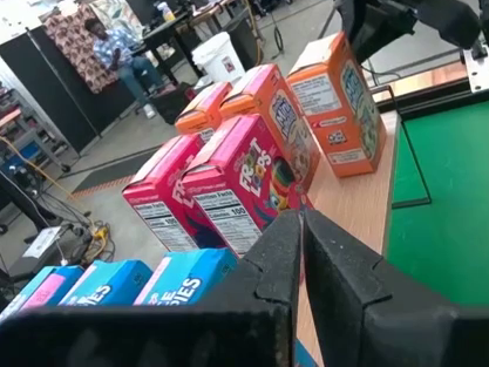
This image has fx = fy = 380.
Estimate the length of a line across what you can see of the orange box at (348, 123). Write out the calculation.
True size: about 13.4 cm
Opposite edges: (308, 43), (372, 170)
Apparent size = sqrt((372 - 308)^2 + (170 - 43)^2) = 142 px
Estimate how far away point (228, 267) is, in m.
0.176
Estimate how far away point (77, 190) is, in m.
4.160
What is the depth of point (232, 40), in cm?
406.5
